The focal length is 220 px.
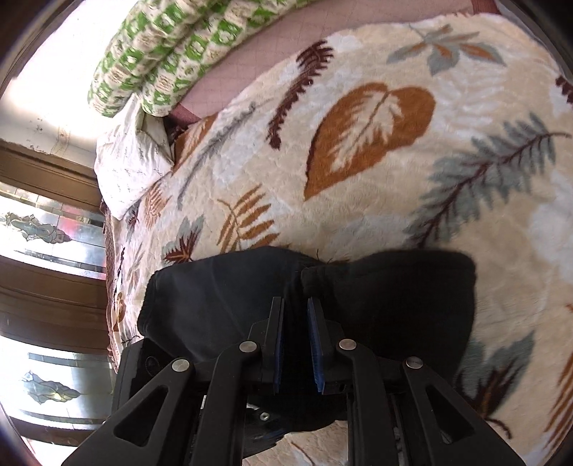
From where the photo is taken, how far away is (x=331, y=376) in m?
0.07

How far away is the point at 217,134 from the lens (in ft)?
1.16

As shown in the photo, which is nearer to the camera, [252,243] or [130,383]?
[130,383]

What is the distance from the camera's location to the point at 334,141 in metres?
0.20

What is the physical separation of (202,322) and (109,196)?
23.45 inches

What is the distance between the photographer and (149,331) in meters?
0.25

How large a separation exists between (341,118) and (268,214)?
0.432 ft

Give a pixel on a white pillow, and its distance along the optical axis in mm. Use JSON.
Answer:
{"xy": [129, 161], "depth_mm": 401}

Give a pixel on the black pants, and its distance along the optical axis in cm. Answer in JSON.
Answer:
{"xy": [394, 301], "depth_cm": 12.7}

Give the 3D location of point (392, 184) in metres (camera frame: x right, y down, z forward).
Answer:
(0.081, -0.050, 0.161)

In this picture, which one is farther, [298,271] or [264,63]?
[264,63]

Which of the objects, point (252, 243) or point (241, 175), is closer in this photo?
point (252, 243)

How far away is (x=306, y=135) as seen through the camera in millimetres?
223

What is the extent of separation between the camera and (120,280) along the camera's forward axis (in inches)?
21.35

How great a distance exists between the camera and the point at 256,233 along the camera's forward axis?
9.30 inches

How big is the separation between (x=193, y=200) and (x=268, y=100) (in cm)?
20.4

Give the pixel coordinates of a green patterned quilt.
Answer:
(172, 50)

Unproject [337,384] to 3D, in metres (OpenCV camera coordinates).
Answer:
(0.016, 0.049, 0.067)

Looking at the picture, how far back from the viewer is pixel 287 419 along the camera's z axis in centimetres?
11.7

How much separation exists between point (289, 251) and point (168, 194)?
0.38m

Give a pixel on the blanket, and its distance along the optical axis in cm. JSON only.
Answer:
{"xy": [358, 179], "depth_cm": 17.9}
